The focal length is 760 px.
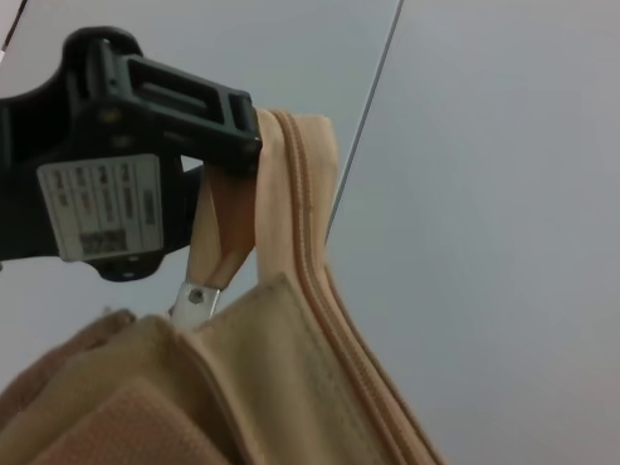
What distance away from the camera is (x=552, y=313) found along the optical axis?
17.63 inches

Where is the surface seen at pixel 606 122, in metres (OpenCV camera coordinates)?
(0.186, -0.069, 0.472)

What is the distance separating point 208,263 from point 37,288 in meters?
0.460

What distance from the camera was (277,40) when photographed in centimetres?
61.5

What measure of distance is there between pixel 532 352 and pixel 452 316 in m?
0.054

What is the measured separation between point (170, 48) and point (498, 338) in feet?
1.260

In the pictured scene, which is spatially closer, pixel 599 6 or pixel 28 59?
pixel 599 6

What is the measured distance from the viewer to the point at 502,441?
436mm

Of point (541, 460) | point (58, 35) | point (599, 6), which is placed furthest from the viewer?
point (58, 35)

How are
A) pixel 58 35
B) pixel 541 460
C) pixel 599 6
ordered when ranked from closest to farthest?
pixel 541 460 → pixel 599 6 → pixel 58 35

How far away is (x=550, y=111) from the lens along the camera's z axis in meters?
0.492

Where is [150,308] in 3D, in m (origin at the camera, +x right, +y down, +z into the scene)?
(-0.120, 0.057, 0.580)

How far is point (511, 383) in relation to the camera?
0.444 meters

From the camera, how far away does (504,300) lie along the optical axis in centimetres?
46.2

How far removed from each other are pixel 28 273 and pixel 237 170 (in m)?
0.482

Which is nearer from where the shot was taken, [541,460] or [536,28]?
[541,460]

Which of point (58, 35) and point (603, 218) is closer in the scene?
point (603, 218)

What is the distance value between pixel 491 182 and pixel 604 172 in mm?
70

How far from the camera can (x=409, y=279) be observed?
0.495m

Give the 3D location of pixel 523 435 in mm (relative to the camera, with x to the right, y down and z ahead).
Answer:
(122, 116, 432)

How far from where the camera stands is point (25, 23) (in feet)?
2.496

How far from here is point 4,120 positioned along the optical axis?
0.218m

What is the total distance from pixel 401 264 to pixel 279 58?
0.210 m
